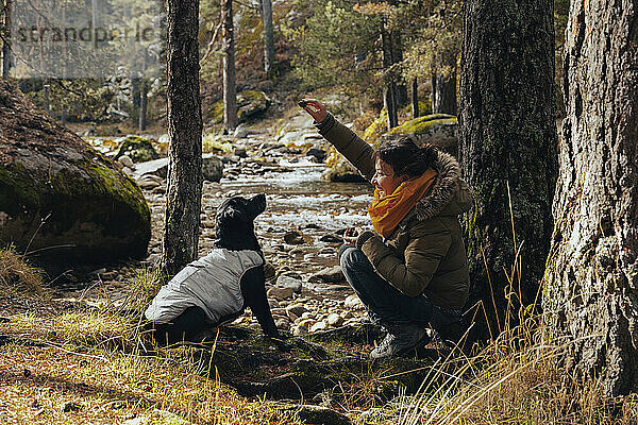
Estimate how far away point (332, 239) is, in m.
9.61
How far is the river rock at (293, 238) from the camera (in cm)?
944.5
